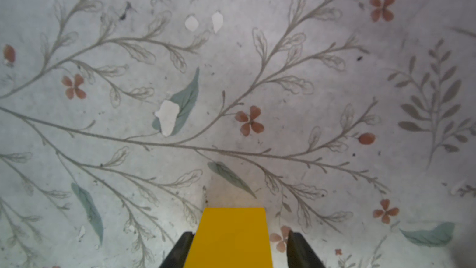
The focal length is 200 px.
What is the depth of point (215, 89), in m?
0.100
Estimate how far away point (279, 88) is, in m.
0.099
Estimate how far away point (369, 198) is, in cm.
10.7
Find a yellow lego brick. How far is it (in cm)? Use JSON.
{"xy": [229, 264], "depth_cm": 7.3}
